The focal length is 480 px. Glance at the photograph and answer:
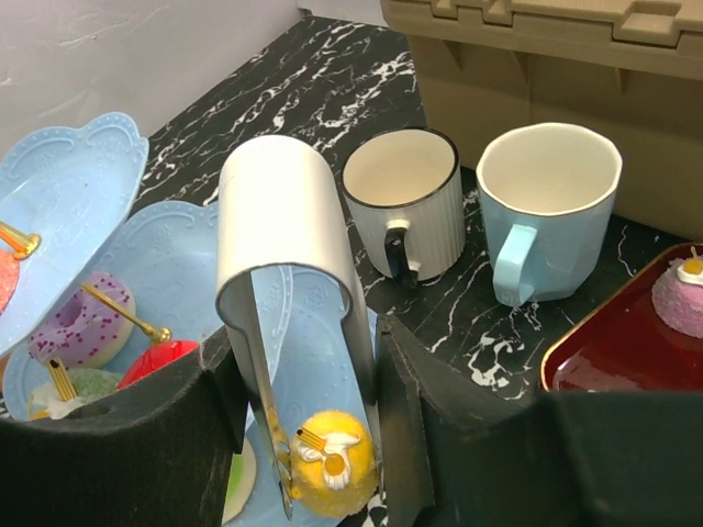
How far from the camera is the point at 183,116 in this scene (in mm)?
686

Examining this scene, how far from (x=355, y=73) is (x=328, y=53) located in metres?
0.083

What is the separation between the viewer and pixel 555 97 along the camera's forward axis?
1.094 feet

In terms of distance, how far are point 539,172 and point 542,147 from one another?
0.017 meters

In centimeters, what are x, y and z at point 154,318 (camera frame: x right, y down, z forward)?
(-13.2, 3.7, 31.4)

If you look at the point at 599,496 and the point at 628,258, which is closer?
the point at 599,496

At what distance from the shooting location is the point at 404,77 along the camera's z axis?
1.967 ft

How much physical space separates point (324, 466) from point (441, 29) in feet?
1.000

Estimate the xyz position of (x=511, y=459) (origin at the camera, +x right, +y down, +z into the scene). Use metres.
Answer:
(0.014, 0.018, 0.043)

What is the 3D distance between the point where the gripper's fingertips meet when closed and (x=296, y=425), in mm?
225

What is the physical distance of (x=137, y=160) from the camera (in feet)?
0.717

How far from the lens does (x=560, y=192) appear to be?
0.994 ft

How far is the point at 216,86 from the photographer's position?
0.718 metres

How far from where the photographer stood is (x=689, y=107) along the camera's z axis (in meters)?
0.278

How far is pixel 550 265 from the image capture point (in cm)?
30.9

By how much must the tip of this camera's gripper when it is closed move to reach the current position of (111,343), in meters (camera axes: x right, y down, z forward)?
(-0.134, 0.029, 0.135)

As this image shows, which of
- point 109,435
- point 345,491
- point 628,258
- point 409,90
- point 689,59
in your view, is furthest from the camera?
point 409,90

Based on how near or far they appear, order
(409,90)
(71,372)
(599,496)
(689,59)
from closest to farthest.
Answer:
(599,496)
(689,59)
(71,372)
(409,90)

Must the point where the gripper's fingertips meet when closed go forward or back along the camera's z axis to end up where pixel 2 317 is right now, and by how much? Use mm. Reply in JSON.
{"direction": "forward", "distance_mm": 44}

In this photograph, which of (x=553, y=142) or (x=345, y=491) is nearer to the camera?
(x=345, y=491)

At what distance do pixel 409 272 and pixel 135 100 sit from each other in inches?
21.92

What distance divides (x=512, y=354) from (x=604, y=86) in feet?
0.612

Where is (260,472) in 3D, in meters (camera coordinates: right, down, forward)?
(-0.064, 0.147, 0.330)

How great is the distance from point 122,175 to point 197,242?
0.109 meters

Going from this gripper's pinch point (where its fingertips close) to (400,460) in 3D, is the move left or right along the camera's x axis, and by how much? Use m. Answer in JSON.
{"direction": "right", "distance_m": 0.021}

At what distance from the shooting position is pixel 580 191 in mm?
294

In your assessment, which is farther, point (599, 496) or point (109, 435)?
point (109, 435)
